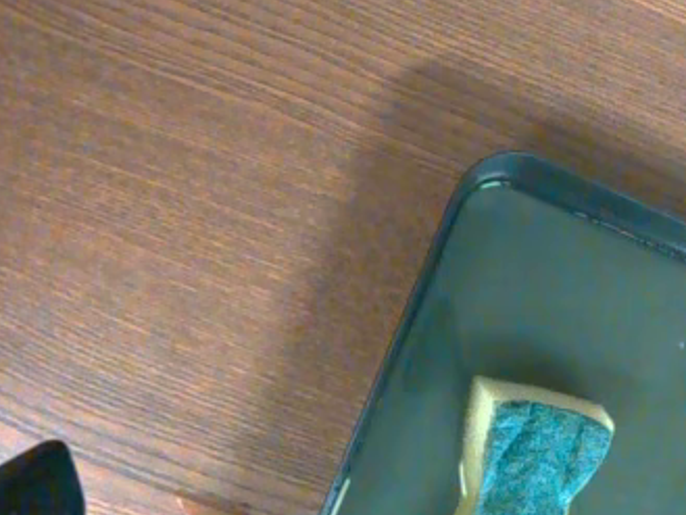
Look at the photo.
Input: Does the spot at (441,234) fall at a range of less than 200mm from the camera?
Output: no
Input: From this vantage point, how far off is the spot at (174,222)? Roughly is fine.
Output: approximately 297mm
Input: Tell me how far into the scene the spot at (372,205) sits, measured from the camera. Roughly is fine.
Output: approximately 293mm
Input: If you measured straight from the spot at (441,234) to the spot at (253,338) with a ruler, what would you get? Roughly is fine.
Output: approximately 92mm
